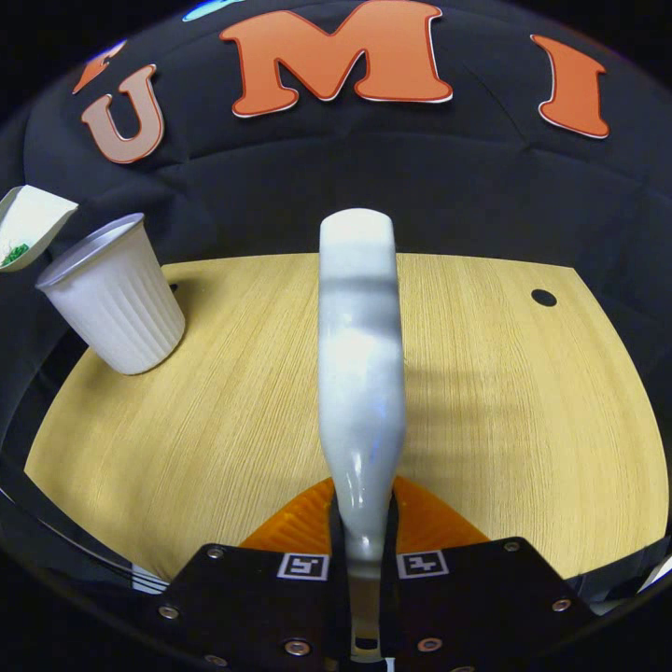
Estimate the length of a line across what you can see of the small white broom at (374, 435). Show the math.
Real size ~ 3.4 cm
Edges: (320, 437), (404, 434)
Apparent size = sqrt((404 - 320)**2 + (437 - 434)**2) = 84 px
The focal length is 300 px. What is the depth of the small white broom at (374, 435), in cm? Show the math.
Distance from the camera = focal length * real size / apparent size = 300 * 3.4 / 84 = 12.1 cm
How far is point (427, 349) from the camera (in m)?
0.37
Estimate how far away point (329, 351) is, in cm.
12.1
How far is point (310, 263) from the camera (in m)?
0.55
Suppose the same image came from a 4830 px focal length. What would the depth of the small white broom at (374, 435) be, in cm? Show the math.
Distance from the camera = focal length * real size / apparent size = 4830 * 3.4 / 84 = 195.5 cm
